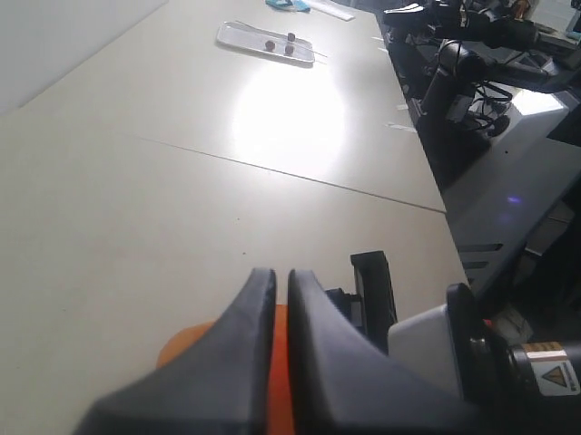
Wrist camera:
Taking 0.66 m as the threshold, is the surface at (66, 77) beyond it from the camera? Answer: yep
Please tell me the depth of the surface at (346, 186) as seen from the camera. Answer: 0.819 m
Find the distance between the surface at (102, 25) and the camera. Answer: 1.009 m
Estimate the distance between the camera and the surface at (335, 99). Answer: 1.144 m
